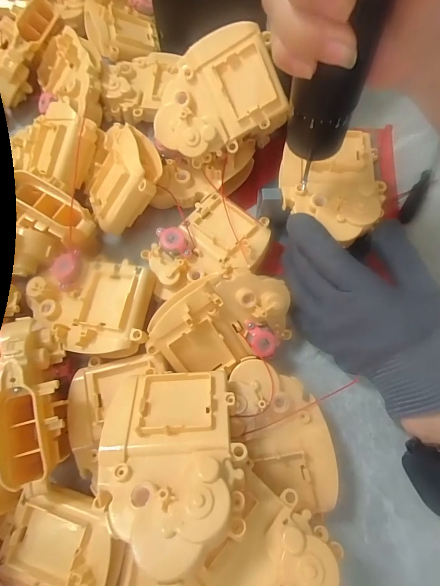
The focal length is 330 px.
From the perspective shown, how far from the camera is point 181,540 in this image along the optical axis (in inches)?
5.50

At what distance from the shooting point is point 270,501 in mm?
181

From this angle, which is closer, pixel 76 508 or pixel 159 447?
pixel 159 447

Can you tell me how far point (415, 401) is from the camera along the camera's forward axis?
212mm

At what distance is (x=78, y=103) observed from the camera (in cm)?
29.8

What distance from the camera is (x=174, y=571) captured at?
5.36 inches

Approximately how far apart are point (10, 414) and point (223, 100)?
0.251 metres

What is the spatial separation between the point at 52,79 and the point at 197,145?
175mm

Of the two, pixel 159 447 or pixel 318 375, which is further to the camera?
pixel 318 375

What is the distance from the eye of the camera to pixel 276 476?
20.9cm

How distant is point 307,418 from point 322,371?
0.162ft

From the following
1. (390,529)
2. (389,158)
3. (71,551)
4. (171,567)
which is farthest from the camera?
(389,158)

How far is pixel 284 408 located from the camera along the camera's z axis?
216 millimetres

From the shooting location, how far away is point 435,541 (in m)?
0.217

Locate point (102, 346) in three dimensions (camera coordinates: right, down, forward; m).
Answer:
(-0.080, 0.036, 0.226)

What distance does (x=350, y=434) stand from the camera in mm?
243

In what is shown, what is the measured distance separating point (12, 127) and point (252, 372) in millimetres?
341

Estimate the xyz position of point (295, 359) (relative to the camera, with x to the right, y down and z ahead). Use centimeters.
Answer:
(5.9, 5.2, 26.2)

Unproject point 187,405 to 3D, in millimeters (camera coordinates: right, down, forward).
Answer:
(-18, 64, 189)

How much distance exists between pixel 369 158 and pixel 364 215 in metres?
0.055

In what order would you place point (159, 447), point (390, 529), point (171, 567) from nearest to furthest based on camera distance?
point (171, 567) < point (159, 447) < point (390, 529)

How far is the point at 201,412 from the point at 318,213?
0.155m
